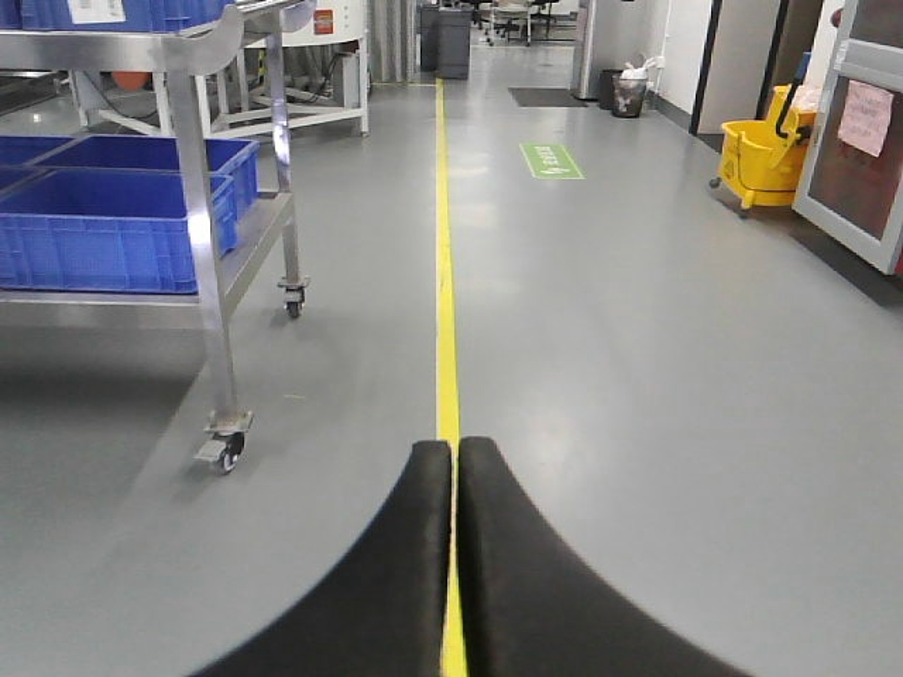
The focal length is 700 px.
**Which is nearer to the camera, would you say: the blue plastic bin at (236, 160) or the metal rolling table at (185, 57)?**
metal rolling table

